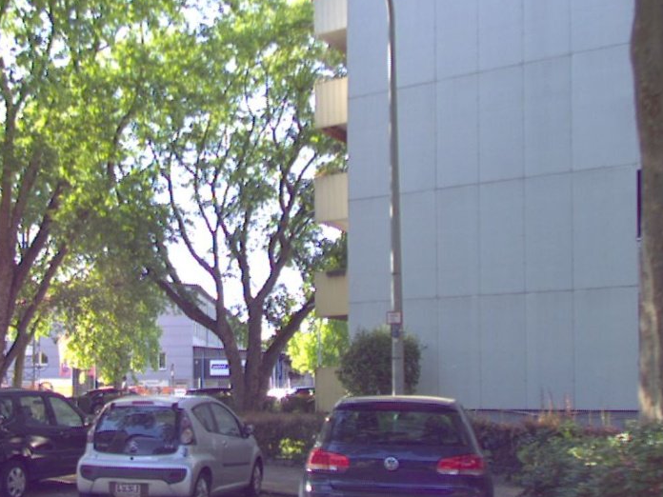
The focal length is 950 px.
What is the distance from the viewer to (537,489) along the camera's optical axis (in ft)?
36.8

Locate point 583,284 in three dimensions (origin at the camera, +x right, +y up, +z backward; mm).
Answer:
(5721, -888, -24003)

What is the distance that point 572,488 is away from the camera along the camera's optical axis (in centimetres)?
898

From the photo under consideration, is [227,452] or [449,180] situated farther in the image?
[449,180]

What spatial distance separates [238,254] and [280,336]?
4.52 m

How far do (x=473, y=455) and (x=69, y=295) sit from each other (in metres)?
47.6

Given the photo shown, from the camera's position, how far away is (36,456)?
12.4 meters

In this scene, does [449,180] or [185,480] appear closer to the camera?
[185,480]

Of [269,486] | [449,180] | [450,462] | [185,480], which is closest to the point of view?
[450,462]

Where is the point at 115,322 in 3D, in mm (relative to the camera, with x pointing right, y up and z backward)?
(-13254, -4279, -57511)

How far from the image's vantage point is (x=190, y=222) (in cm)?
4261

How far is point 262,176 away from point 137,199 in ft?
37.1

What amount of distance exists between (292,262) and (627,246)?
27.7m

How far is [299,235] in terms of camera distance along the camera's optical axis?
51673mm

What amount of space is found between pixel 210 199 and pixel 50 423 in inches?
1410

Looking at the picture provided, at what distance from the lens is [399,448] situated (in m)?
8.42

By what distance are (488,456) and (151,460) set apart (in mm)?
4204

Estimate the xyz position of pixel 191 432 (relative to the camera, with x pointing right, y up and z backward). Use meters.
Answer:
(-1.64, -2.12, -11.12)

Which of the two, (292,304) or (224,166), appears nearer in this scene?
(224,166)

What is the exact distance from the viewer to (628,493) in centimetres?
758

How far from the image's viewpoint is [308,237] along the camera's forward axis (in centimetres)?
4561

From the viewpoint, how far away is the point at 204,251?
48.8 metres

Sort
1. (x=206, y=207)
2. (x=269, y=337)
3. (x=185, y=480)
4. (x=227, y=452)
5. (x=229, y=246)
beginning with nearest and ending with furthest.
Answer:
(x=185, y=480)
(x=227, y=452)
(x=206, y=207)
(x=269, y=337)
(x=229, y=246)
